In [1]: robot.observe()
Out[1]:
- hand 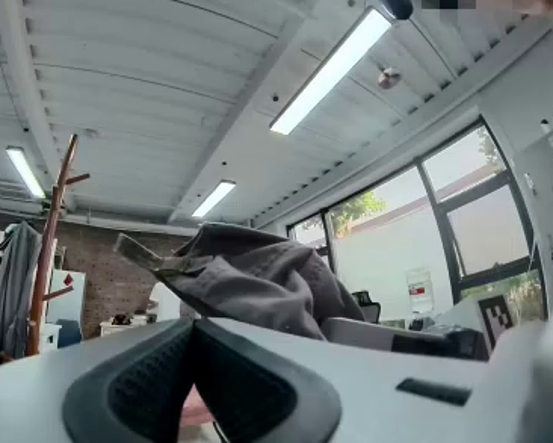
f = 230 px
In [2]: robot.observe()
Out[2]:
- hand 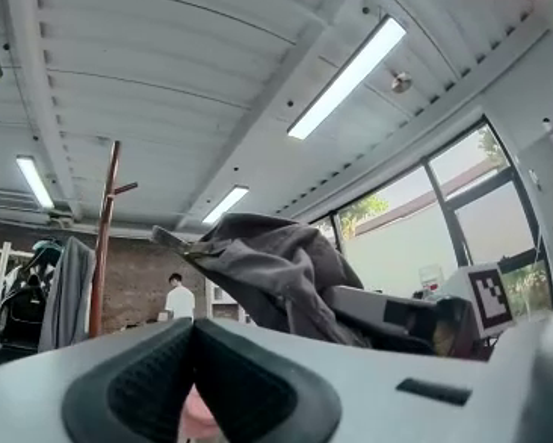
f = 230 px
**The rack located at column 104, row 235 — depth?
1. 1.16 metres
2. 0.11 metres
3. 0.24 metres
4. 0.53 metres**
4

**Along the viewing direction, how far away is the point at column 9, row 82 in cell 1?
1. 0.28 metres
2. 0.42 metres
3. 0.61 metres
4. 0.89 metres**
4

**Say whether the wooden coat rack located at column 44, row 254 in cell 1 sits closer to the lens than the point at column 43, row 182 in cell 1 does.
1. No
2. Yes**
2

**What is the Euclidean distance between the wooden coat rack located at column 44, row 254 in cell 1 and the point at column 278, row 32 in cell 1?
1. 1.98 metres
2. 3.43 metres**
1

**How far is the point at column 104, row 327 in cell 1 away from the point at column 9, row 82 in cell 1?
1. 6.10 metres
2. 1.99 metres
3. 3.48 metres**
3

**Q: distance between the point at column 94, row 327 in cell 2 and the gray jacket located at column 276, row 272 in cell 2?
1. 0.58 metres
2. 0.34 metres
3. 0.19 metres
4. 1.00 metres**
1

